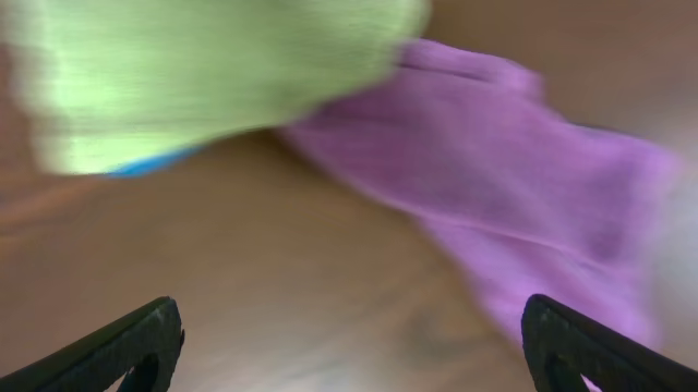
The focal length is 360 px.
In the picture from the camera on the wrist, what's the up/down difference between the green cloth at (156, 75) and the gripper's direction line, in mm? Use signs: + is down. -49
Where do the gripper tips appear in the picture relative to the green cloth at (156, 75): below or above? below
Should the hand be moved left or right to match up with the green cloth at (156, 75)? left
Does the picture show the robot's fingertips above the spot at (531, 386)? yes
